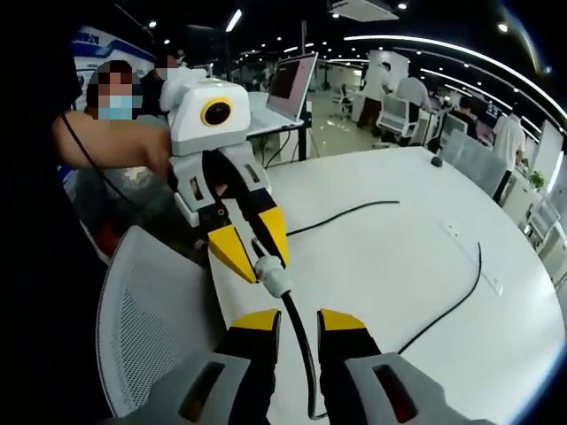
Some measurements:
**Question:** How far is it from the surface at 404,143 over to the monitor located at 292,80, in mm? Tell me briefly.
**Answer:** Roughly 2698 millimeters.

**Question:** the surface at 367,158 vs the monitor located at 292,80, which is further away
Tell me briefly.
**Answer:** It would be the surface at 367,158.

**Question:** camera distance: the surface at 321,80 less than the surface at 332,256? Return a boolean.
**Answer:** false

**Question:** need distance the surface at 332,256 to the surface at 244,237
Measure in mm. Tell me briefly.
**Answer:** That's roughly 188 millimeters.

